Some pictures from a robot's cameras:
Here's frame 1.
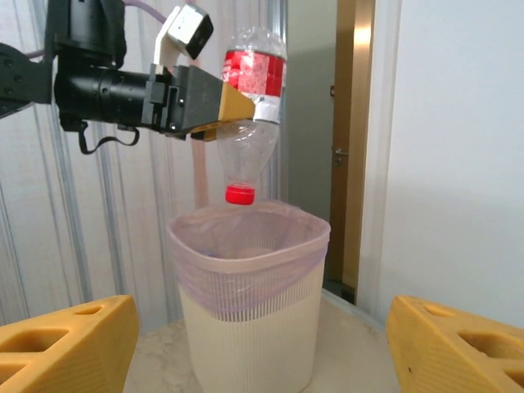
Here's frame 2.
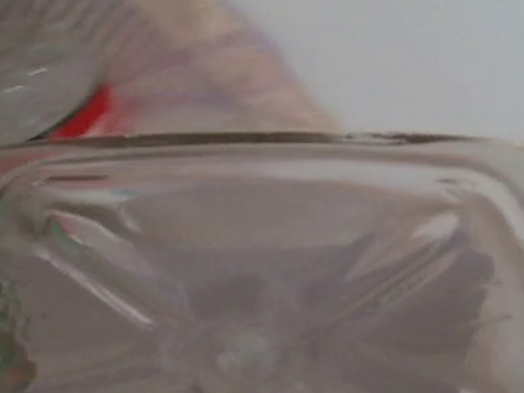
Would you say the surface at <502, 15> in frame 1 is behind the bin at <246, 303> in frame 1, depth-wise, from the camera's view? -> Yes
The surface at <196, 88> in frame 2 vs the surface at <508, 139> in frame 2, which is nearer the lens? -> surface at <196, 88> in frame 2
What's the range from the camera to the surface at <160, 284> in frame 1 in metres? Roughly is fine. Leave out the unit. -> 0.82
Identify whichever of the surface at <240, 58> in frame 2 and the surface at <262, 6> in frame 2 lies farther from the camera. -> surface at <262, 6> in frame 2
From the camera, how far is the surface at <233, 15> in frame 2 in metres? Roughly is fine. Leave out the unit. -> 0.26
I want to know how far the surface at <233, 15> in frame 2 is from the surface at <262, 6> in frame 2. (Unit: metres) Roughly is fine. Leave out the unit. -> 0.33
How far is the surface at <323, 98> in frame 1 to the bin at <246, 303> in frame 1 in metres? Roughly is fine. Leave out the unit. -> 2.28
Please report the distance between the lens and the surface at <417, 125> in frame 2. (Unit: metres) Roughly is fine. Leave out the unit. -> 0.62
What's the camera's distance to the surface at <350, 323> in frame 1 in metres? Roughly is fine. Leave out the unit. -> 0.76
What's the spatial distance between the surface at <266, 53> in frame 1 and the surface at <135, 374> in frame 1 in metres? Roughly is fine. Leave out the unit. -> 0.63
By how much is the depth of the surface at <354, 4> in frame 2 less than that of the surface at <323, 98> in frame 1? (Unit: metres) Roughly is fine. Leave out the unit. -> 1.93
